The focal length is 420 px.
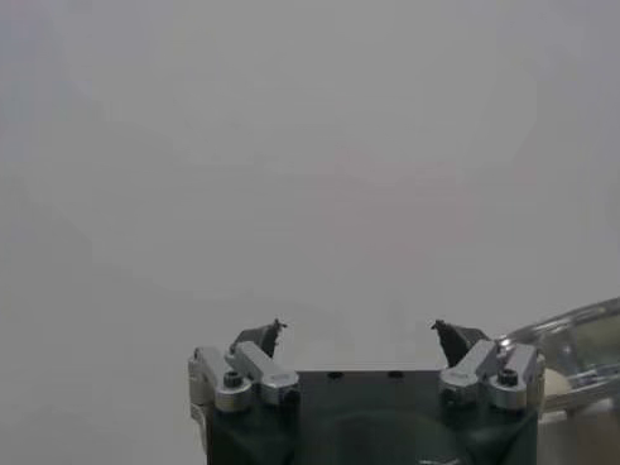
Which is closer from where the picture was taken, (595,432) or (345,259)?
(595,432)

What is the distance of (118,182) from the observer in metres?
0.715

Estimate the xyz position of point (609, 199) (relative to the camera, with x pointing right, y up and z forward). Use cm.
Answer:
(54.6, 6.1, 71.9)

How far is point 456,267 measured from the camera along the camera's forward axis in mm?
695

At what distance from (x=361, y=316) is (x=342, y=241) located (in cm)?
13.0

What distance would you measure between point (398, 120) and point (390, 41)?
0.154 metres

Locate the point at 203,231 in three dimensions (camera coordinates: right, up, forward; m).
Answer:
(-0.177, 0.001, 0.712)

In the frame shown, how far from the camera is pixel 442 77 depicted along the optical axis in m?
0.762

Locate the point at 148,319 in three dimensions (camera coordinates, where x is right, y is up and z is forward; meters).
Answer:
(-0.262, -0.141, 0.693)

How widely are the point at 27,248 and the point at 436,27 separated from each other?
0.814m

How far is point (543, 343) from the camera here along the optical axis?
49.0 centimetres

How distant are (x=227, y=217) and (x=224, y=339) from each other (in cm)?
20.1

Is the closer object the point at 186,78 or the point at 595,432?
the point at 595,432

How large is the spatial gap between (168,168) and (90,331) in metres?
0.293

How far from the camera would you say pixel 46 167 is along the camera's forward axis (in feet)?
2.331

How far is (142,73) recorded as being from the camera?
0.735 m

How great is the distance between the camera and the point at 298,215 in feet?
2.367

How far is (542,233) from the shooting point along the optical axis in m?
0.703

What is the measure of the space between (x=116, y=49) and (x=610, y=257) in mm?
935

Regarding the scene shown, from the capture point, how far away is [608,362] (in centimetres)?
44.6

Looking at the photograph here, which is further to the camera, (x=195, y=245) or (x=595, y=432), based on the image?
(x=195, y=245)
